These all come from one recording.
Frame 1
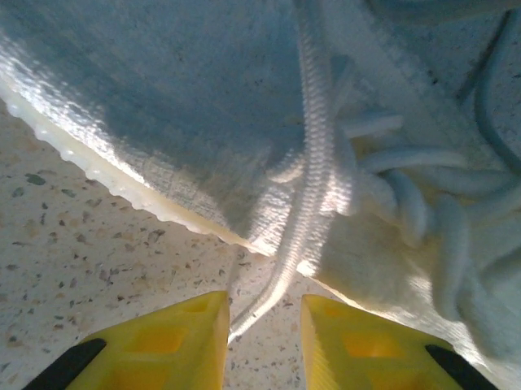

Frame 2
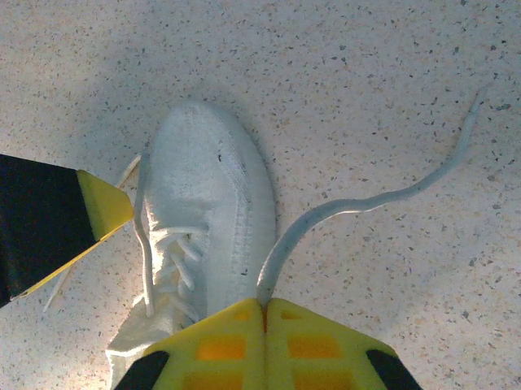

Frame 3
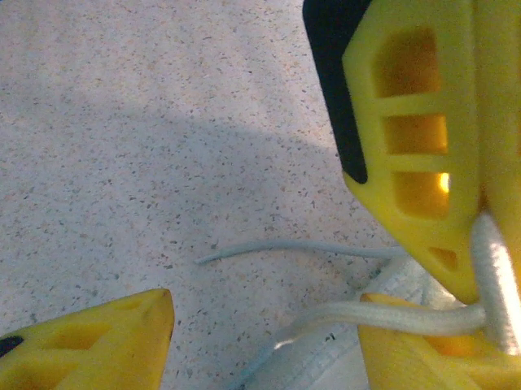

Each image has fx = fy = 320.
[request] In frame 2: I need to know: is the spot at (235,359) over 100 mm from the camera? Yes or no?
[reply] no
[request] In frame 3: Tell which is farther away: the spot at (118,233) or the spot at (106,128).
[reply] the spot at (106,128)
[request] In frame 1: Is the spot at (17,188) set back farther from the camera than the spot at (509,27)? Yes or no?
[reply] no
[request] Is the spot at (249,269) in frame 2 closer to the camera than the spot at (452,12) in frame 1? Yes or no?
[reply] no
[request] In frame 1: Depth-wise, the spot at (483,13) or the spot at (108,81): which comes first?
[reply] the spot at (108,81)
